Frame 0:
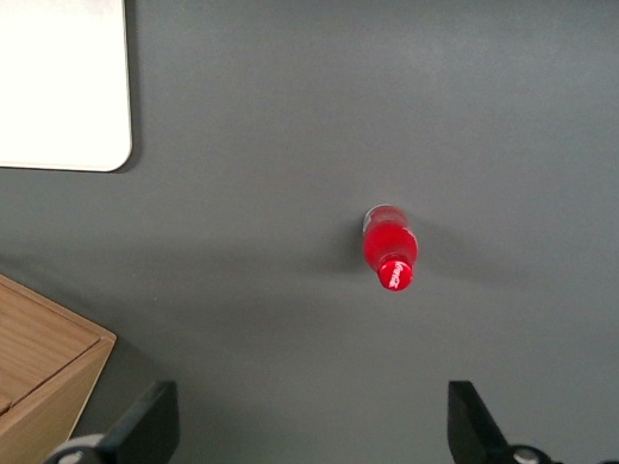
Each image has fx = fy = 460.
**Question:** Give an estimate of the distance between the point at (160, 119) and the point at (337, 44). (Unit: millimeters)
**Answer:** 223

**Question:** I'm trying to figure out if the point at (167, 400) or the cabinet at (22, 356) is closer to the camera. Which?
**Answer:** point at (167, 400)

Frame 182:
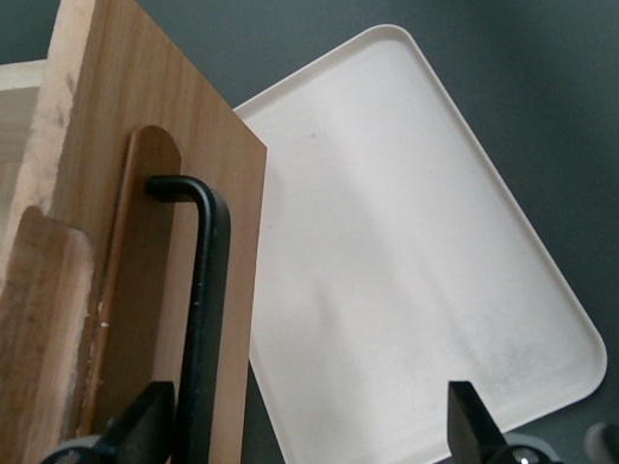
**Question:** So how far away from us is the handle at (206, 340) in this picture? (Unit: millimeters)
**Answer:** 145

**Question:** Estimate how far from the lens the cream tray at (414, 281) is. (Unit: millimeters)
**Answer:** 398

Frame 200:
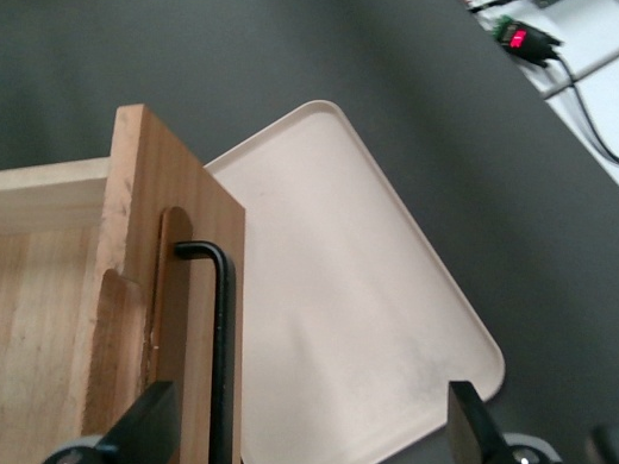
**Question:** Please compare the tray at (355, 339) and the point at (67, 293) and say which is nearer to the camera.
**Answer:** point at (67, 293)

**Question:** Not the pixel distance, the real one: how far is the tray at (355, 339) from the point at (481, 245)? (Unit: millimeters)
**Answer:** 163

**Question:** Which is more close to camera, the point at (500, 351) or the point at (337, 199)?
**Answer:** point at (500, 351)

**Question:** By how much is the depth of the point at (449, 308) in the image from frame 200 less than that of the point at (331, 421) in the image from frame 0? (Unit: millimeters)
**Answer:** 158

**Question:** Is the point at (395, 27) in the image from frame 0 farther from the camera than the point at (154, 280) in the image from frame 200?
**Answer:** yes

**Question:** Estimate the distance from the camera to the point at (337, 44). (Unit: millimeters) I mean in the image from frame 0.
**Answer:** 508

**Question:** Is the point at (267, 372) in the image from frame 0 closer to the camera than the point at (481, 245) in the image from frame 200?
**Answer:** no

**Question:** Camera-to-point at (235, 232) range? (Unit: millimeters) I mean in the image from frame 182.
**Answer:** 239

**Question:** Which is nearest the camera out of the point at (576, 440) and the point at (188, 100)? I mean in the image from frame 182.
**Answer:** point at (188, 100)

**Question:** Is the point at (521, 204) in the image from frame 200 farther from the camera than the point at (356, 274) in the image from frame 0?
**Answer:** no

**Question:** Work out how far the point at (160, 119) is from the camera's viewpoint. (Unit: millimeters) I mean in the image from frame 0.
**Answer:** 546

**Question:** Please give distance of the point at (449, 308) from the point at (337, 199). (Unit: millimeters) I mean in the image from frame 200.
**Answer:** 173

